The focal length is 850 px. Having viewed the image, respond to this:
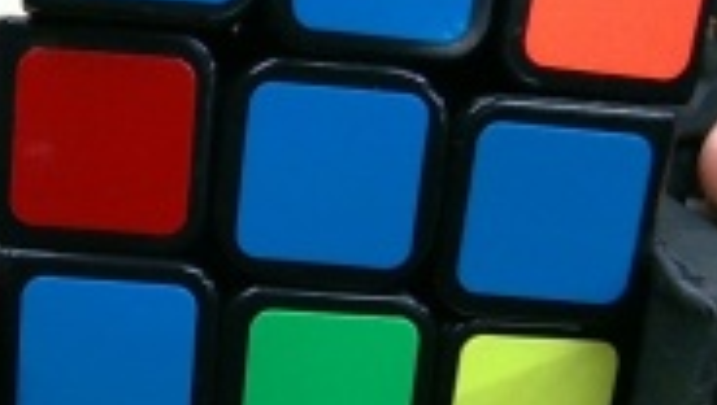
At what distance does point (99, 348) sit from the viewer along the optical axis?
79mm

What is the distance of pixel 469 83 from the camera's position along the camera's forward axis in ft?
0.282

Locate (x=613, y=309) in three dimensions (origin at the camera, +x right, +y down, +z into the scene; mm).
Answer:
(24, 10, 89)

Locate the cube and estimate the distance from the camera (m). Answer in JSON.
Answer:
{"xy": [333, 122], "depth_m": 0.080}

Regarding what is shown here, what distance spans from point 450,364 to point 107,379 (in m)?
0.034

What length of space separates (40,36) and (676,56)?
59 mm

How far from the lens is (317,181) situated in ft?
0.265

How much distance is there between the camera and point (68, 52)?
0.245ft

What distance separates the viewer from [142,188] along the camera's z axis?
7.9 centimetres

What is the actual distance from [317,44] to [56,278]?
0.109ft

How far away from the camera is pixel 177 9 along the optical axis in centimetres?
7.6

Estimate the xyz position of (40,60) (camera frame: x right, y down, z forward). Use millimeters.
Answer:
(-29, -13, 74)

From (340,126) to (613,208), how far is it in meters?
0.028

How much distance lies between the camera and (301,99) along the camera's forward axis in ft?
0.259

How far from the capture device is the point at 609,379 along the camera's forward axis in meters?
0.090
